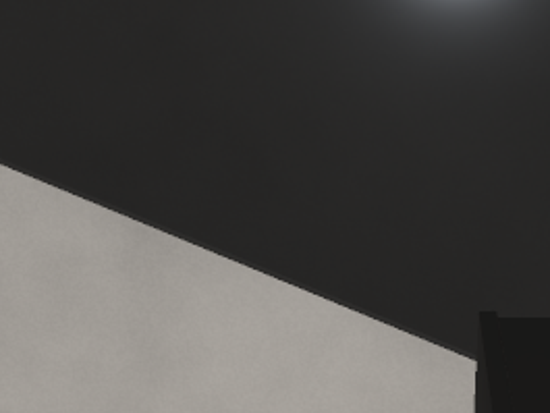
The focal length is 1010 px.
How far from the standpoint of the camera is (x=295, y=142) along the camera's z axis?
7.82 inches

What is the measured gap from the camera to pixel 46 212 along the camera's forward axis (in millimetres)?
224

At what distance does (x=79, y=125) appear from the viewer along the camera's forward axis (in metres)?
0.208

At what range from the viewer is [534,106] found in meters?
0.186

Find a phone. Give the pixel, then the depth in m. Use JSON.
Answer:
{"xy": [258, 54], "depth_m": 0.195}

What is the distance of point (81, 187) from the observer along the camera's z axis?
0.212 m
